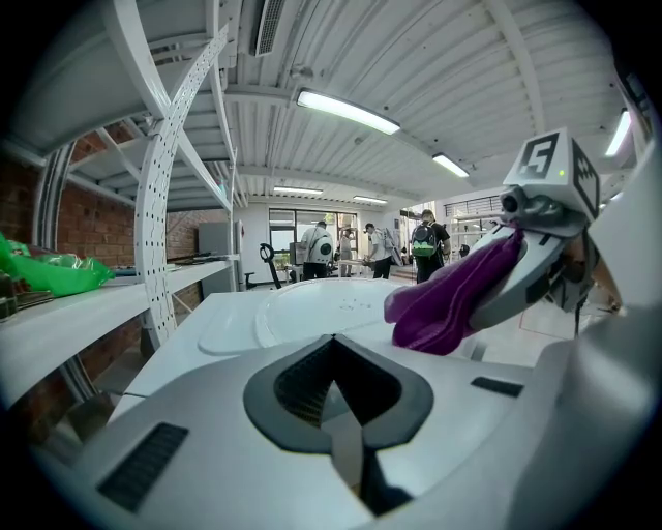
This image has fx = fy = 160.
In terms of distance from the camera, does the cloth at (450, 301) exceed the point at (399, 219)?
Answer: No.
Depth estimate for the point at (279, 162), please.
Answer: 2.83 m.
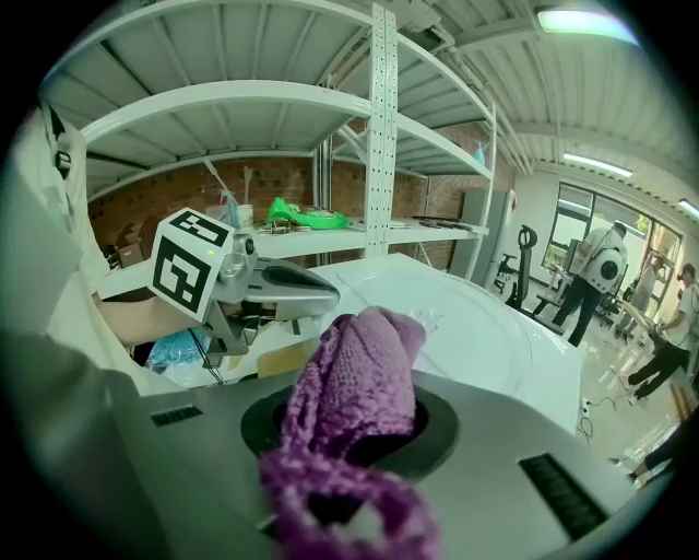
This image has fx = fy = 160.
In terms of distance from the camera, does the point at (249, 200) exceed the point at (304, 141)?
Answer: Yes.
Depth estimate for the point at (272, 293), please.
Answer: 0.15 m.
